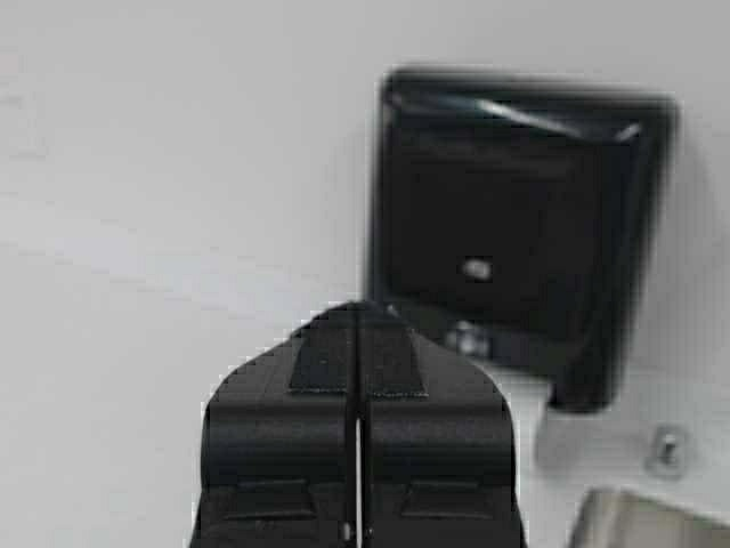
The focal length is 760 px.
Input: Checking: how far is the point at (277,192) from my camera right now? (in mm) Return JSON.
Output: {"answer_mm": 1072}
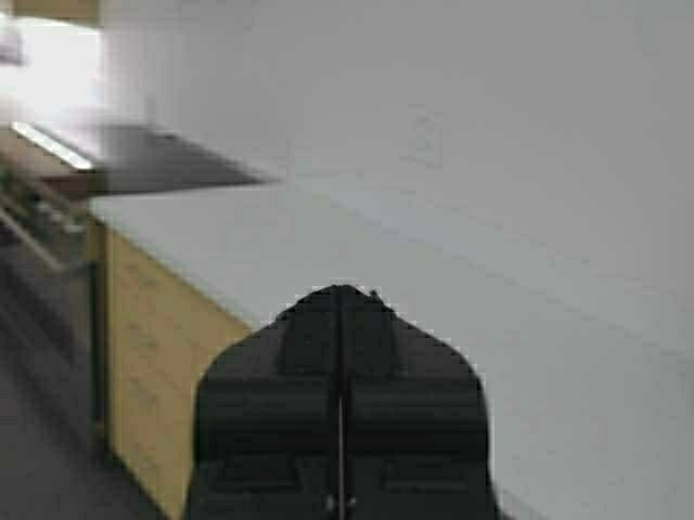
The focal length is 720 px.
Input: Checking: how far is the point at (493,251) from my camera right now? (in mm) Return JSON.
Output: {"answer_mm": 1450}
